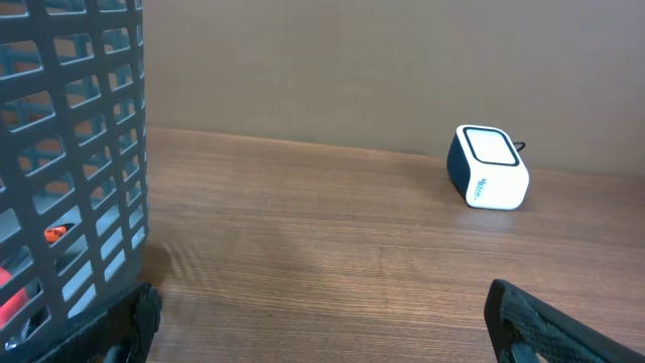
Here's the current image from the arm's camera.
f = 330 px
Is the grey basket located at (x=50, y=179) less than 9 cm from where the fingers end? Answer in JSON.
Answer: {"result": false}
